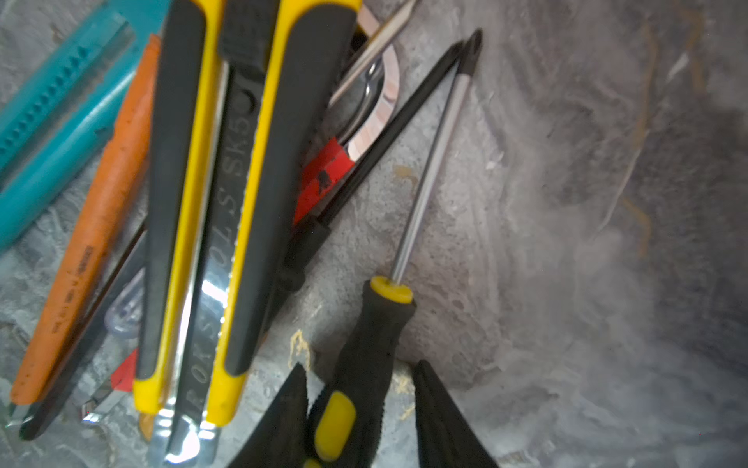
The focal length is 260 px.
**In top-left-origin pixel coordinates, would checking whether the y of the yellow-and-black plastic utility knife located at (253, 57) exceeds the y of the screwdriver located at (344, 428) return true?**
no

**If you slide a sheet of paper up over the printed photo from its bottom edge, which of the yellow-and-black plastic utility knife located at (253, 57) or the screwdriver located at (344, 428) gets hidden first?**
the screwdriver

